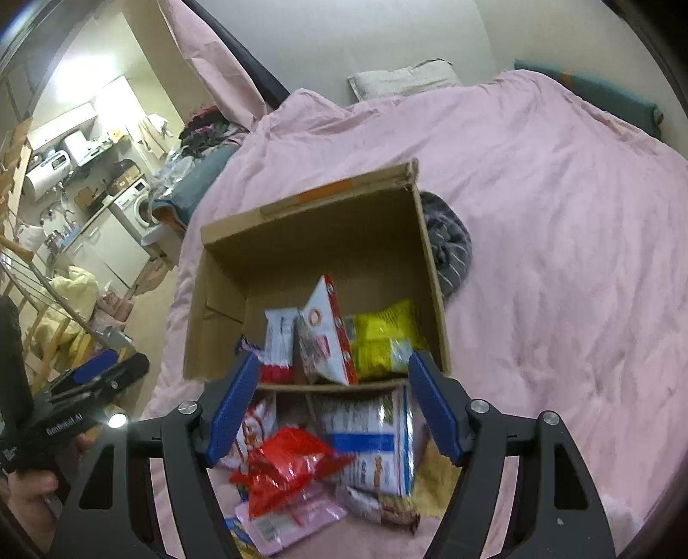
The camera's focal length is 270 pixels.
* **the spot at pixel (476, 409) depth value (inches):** 3
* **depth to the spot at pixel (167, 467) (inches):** 2
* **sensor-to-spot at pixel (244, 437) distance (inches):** 9
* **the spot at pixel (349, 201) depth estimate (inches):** 10
